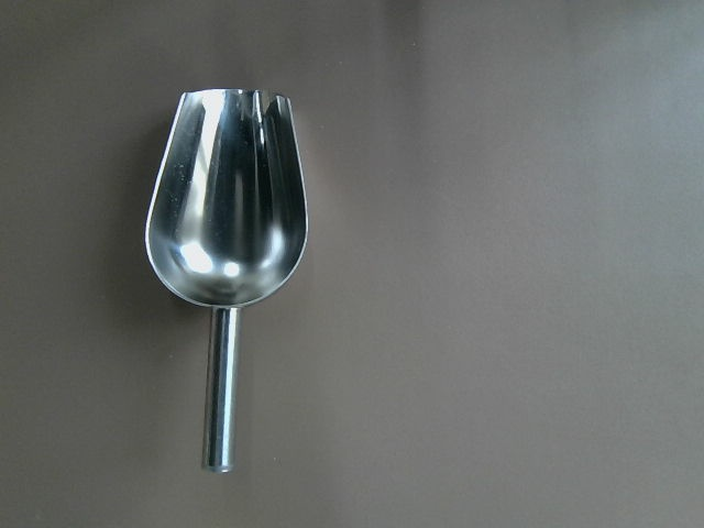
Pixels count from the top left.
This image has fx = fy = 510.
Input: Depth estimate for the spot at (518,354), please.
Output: Approx. 34.5 cm.
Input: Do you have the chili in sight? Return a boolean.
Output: False
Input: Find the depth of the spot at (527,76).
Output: Approx. 34.1 cm.
